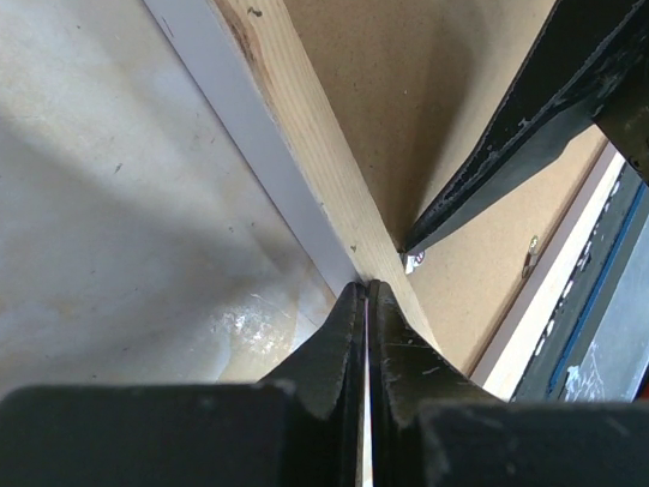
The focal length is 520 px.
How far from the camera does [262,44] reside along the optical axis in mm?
97

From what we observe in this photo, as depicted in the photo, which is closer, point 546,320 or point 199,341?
point 199,341

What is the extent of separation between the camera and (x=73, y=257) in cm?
10.6

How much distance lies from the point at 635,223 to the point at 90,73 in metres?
0.476

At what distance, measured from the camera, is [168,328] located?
127 mm

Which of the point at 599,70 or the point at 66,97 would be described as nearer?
the point at 66,97

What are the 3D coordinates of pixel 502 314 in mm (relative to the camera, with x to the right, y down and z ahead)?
(91, 36, 259)

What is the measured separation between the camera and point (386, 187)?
159 millimetres

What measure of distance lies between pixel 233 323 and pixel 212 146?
0.048 meters

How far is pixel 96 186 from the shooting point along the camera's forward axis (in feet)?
0.344

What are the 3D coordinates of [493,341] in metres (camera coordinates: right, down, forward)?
(0.084, 0.049, 0.253)

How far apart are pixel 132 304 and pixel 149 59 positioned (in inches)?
2.05

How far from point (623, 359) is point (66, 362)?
2.127 ft

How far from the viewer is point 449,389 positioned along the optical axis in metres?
0.077

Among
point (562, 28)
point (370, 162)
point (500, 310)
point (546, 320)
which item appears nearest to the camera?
point (562, 28)

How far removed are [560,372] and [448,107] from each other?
309 millimetres

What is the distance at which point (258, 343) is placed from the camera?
0.151m

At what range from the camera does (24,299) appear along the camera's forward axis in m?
0.102

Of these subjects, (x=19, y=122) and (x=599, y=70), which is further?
(x=599, y=70)

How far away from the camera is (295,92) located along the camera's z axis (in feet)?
0.349

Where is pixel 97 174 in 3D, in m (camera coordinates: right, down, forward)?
(-0.044, -0.013, 0.104)

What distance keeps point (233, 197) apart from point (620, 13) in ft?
0.319

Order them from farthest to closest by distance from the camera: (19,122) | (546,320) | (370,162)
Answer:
(546,320)
(370,162)
(19,122)
